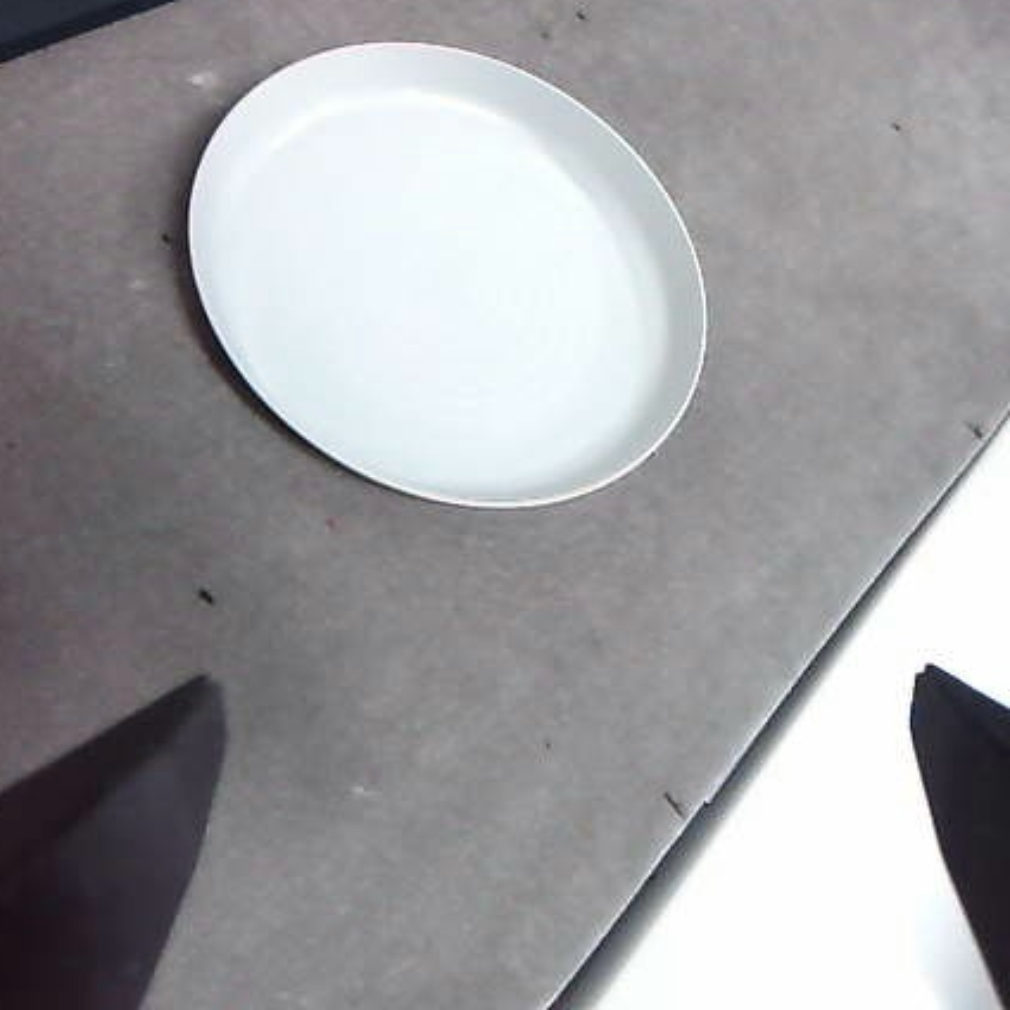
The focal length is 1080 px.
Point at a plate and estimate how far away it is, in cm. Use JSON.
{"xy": [450, 274], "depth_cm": 39.2}
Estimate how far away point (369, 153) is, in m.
0.398
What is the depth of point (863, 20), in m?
0.556
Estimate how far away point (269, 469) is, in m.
0.340
